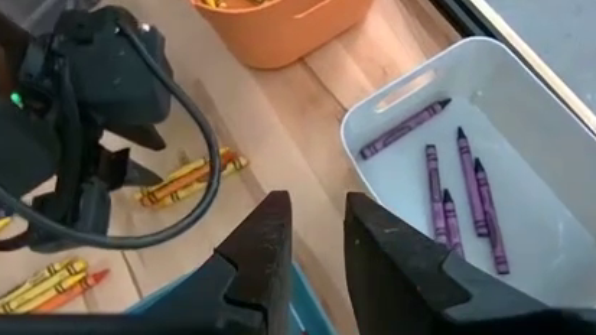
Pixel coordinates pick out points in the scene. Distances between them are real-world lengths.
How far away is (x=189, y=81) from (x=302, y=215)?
0.560 ft

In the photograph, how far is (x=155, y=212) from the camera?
1.332 feet

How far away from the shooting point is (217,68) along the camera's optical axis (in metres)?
0.445

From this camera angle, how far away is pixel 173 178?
1.339ft

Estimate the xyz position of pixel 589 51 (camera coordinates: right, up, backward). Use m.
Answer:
(0.818, 0.327, -1.316)

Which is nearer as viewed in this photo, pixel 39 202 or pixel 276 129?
pixel 39 202

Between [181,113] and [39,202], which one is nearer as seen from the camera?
[39,202]

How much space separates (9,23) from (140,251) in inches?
8.41

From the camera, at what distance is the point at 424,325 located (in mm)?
67

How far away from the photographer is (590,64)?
130.3 cm

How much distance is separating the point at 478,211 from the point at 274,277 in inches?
13.16

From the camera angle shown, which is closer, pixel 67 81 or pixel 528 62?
pixel 67 81

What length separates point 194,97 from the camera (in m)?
0.438

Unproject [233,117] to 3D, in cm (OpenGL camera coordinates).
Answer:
(-6.0, 4.6, -42.7)

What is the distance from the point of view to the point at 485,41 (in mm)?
336

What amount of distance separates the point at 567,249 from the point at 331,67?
9.53 inches

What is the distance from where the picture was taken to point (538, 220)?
369 mm

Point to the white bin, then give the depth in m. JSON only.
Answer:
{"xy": [515, 171], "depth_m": 0.382}
